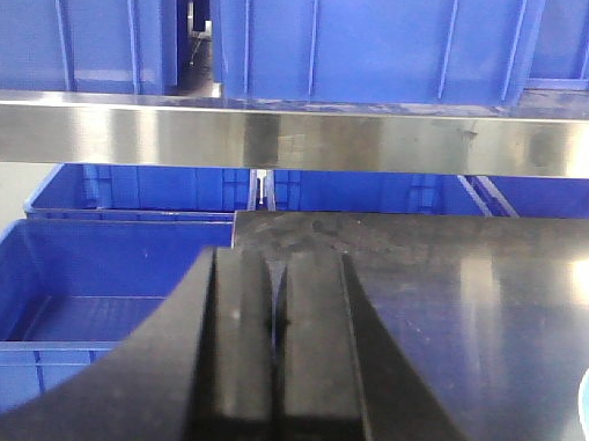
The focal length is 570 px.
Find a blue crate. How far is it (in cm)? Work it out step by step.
Pixel: (330, 13)
Endpoints: (212, 7), (538, 22)
Apparent size = sqrt((538 - 212)^2 + (22 - 7)^2) = 326 px
Actual size: about 32.1 cm
Distance from the camera = focal length * actual size / apparent size = 570 * 32.1 / 326 = 56.1 cm
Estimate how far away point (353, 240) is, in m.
0.52
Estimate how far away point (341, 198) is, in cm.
131.6
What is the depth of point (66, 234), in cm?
101.3
